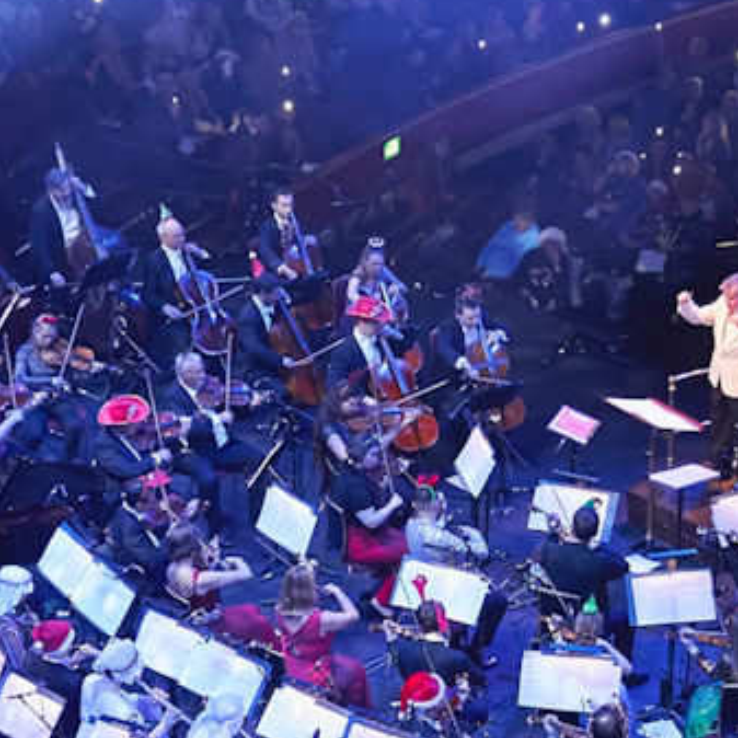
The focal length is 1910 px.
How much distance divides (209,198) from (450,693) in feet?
34.4

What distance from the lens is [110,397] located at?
16457mm

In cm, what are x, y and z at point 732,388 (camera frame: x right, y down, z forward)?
(296, 16, 1557)

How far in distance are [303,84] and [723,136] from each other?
16.0 feet

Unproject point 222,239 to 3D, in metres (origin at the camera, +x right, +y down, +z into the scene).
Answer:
(-1.59, -1.39, 20.96)

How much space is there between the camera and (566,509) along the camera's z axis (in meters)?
13.7

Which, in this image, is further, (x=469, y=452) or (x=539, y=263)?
(x=539, y=263)

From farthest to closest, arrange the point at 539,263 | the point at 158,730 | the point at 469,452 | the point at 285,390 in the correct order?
the point at 539,263
the point at 285,390
the point at 469,452
the point at 158,730

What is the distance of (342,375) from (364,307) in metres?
0.60

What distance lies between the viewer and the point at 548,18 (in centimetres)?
2329

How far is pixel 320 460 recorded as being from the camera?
15223 millimetres

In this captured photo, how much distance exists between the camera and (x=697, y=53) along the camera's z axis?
22557mm

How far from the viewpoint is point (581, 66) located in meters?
22.4

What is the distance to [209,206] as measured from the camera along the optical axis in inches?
835

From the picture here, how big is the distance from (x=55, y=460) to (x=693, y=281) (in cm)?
750

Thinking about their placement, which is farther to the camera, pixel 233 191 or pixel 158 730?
pixel 233 191

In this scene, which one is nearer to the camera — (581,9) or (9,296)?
(9,296)

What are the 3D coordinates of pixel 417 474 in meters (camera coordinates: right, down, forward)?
(0.40, 0.87, 15.76)

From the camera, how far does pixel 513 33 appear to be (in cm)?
2301

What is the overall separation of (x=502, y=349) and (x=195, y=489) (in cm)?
312

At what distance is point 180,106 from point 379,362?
6753 mm

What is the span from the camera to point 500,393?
16017 millimetres

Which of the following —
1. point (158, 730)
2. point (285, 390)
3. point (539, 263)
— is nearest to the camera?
point (158, 730)
